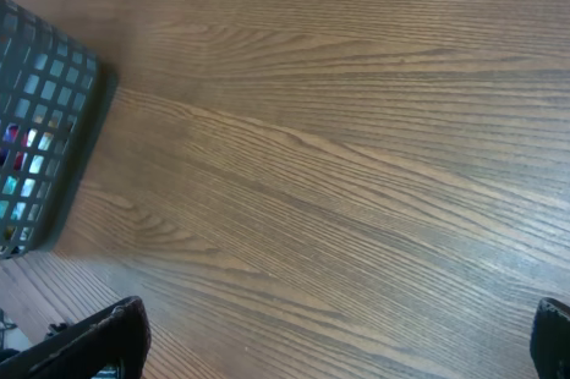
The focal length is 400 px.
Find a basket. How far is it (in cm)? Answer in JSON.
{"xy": [32, 84], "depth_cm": 54.1}
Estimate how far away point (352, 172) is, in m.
0.42
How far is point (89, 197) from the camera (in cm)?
62.9
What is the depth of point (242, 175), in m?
0.49
